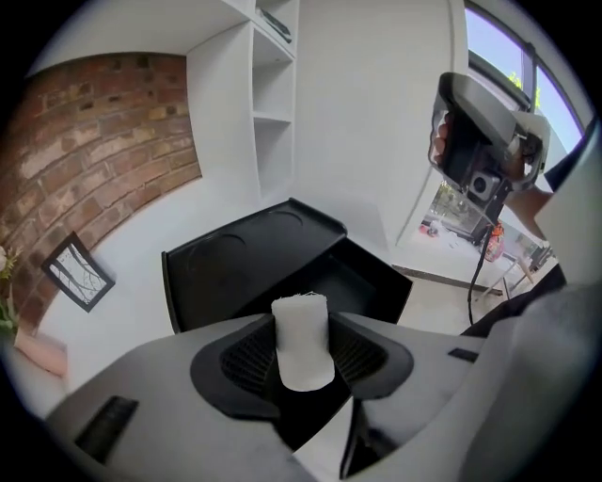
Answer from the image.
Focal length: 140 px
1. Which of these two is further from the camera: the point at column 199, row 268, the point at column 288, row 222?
The point at column 288, row 222.
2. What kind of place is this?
It is a bright indoor room with white walls, built-in shelves and a section of exposed brick.
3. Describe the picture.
A gripper holds a small white object above an open black container, while a person's hand holds another device at the right.
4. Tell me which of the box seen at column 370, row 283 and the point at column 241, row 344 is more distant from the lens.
The box seen at column 370, row 283.
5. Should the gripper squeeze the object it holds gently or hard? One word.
Gently
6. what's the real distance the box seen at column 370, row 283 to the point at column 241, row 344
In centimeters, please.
21.1 cm.
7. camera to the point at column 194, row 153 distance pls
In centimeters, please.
42.4 cm.
